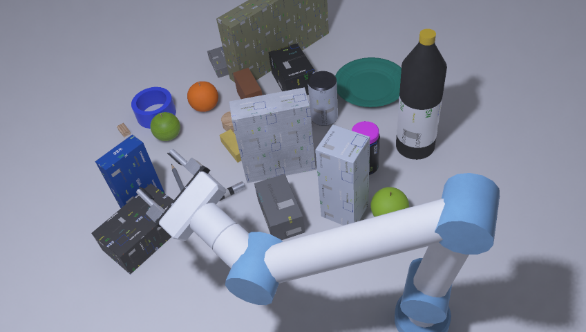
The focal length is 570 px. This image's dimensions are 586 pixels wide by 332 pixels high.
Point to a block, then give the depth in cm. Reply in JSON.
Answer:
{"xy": [231, 144], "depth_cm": 131.1}

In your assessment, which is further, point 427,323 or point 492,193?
point 427,323

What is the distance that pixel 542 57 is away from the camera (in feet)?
4.760

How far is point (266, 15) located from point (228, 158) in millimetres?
367

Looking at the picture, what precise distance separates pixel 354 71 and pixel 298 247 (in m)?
0.774

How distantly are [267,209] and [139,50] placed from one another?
0.743 meters

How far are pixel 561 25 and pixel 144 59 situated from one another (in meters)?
1.145

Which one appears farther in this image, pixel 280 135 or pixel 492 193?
pixel 280 135

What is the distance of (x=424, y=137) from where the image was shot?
121.6 cm

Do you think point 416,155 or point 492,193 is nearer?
point 492,193

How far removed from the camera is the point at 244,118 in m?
1.118

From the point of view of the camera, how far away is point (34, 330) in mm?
1080

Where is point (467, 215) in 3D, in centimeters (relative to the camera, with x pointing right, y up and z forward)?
(21.8, -6.2, 70.8)

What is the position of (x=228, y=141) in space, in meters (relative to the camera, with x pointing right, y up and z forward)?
(-0.150, 0.057, 1.318)

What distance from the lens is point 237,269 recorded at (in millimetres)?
805

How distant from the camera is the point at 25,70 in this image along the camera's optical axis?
160.7 cm

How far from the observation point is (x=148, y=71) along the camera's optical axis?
1554mm

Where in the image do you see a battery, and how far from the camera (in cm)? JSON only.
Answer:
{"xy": [233, 189], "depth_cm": 123.9}

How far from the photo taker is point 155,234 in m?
1.143

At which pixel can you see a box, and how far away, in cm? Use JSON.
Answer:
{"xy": [128, 169], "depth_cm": 113.6}
